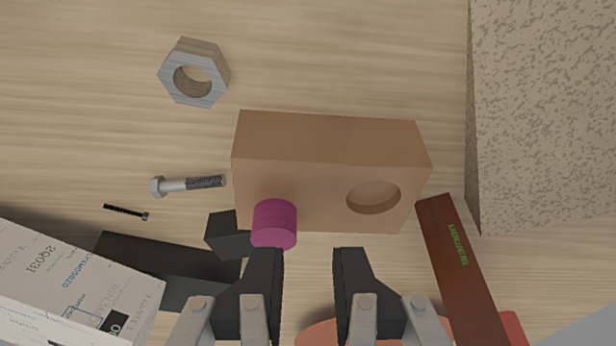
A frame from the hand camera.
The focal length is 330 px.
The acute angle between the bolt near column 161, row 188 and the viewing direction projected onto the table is 84°.
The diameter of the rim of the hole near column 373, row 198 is 2.8 centimeters.
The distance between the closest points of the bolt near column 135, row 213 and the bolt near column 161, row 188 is 3.0 centimeters.
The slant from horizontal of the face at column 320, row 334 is 22°.
